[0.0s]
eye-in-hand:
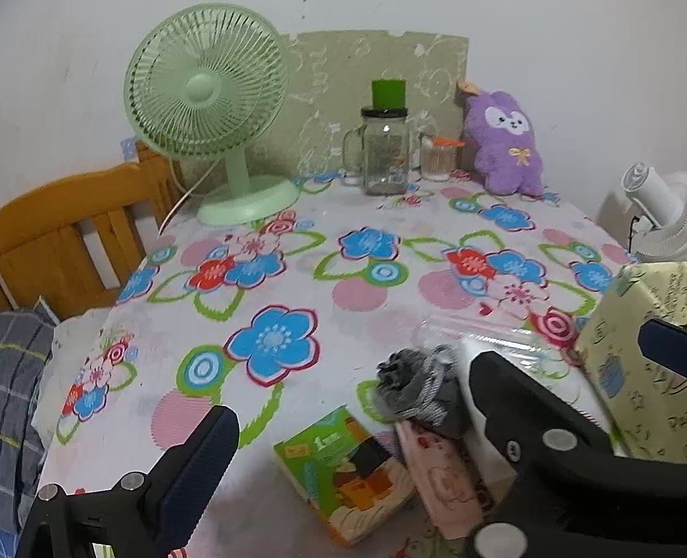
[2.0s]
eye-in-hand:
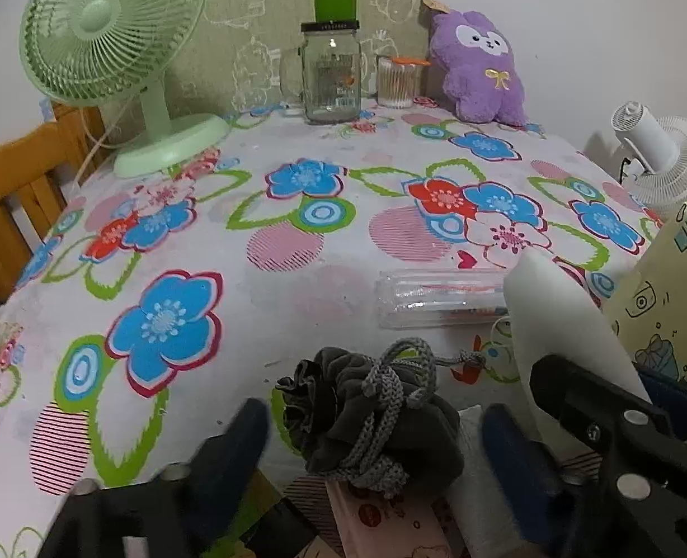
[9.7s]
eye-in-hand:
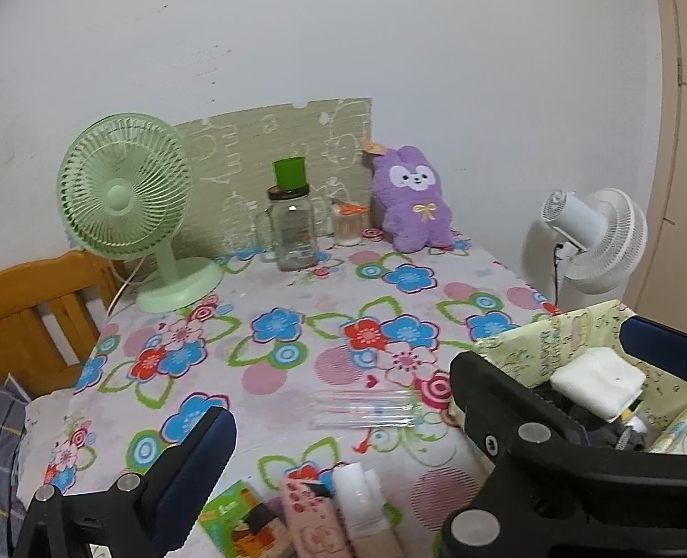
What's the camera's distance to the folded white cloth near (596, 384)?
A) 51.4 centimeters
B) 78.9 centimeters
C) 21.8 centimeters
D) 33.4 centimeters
C
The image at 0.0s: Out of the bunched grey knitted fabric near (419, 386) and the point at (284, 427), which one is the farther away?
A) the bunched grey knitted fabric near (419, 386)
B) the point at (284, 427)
B
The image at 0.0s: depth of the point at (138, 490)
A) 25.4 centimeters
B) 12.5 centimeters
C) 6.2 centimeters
C
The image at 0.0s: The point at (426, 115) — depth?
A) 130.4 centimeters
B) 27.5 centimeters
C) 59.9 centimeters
C
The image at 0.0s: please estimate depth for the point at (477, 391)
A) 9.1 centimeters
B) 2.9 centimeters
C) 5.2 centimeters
A
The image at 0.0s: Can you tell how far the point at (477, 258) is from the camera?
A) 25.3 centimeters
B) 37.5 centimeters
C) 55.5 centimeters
B
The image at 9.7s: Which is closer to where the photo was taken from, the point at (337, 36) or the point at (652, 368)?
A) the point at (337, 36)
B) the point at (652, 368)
B
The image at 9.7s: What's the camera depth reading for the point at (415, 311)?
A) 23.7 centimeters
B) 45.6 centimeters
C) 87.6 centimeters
B
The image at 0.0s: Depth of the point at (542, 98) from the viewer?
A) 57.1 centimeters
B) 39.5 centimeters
A
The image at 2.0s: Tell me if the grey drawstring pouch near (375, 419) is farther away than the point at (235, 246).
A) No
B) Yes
A
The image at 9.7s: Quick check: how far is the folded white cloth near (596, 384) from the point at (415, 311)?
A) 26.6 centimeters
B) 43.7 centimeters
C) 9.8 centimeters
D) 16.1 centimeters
A
